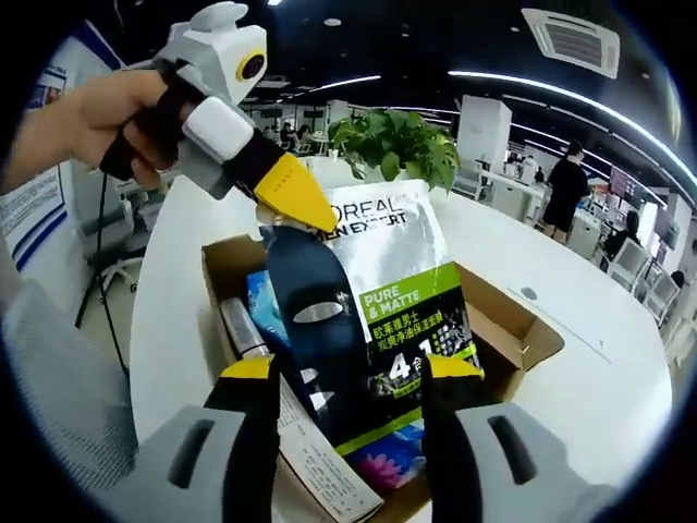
Prompt: Depth order question: does the spot at pixel [292, 63] come after the spot at pixel [429, 348] going away from the camera?
[a] Yes [b] No
Response: a

Prompt: Depth order question: does the spot at pixel [416, 281] come after the spot at pixel [255, 338] going away from the camera?
[a] Yes [b] No
Response: b

Prompt: Depth order question: does the spot at pixel [493, 163] come after the spot at pixel [362, 64] going away from the camera?
[a] No [b] Yes
Response: b

Prompt: what depth is the spot at pixel [379, 220] at
[a] 78 mm [b] 136 mm
Response: b

Prompt: Checking: how far is the spot at pixel [292, 63] from the spot at pixel [362, 64]?
[a] 1538 mm [b] 2984 mm [c] 11243 mm [d] 5793 mm
Response: a

